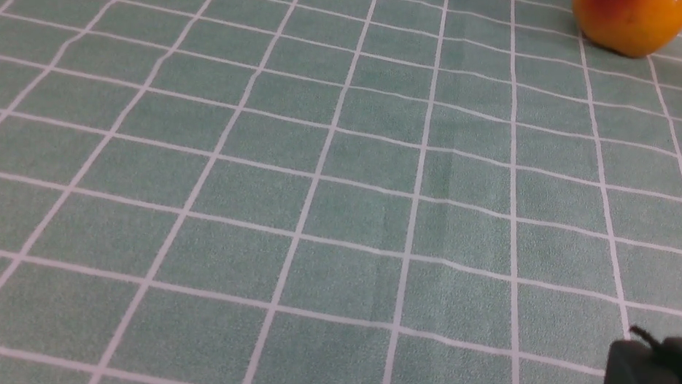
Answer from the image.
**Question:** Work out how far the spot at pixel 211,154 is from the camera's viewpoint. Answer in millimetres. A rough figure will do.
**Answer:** 312

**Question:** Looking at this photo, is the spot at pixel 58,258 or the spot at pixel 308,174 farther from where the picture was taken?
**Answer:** spot at pixel 308,174

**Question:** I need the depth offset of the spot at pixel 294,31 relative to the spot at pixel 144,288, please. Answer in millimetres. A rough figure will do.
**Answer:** 156

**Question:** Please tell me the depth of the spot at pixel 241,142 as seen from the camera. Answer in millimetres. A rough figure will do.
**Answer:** 321

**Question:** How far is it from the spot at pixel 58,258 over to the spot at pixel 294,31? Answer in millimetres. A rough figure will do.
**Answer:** 208

